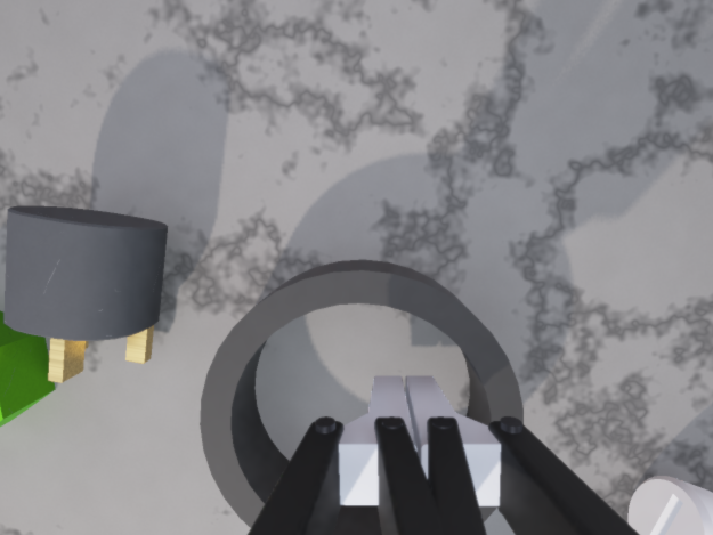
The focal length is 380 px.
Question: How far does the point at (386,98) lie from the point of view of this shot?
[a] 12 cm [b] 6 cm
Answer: [a] 12 cm

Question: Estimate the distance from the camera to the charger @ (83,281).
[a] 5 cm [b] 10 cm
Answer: [b] 10 cm

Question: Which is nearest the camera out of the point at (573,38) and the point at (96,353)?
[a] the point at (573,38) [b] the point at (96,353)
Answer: [a] the point at (573,38)

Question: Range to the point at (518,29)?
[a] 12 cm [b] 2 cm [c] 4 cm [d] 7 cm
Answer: [a] 12 cm

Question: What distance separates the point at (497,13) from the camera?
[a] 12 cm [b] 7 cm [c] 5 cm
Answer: [a] 12 cm

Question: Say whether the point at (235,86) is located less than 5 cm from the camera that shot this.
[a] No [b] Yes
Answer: [a] No

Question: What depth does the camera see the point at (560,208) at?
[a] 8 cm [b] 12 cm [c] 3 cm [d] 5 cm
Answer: [b] 12 cm

